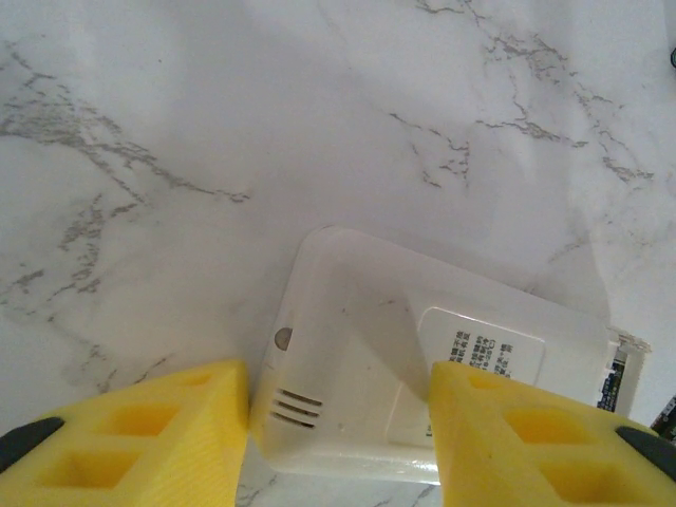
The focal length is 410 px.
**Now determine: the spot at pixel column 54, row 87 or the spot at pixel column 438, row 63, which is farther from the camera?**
The spot at pixel column 438, row 63

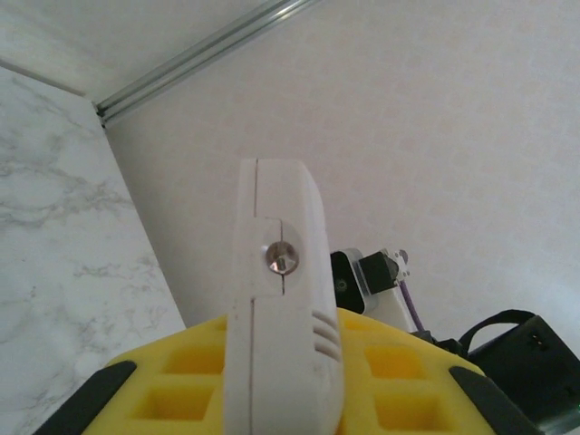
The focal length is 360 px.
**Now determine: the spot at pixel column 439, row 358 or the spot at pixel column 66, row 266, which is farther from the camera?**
The spot at pixel column 66, row 266

